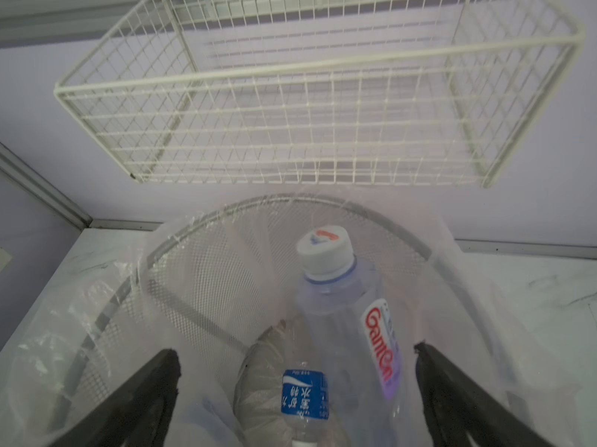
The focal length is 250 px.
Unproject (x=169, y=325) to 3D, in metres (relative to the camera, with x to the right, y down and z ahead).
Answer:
(-0.116, 0.086, 0.226)

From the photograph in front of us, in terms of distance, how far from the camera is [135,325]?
193mm

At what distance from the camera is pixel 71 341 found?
0.158 m

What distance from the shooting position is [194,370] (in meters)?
0.264

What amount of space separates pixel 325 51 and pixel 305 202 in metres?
0.159

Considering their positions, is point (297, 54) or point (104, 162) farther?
point (104, 162)

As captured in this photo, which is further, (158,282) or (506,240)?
(506,240)

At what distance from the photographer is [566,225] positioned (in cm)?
43.3

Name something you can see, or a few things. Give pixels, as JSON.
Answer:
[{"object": "white cap", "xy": [325, 255]}]

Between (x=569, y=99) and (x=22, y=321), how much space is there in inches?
36.61

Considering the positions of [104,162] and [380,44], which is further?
[104,162]

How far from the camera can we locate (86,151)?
44.8 cm

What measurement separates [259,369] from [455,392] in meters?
0.383

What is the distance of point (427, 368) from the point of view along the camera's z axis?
0.088m

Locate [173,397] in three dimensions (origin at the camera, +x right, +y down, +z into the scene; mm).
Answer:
(-46, 60, 93)

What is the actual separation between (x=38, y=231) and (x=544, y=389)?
2.706 ft

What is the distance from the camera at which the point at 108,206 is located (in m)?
0.587

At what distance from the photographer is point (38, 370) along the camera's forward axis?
0.473 ft
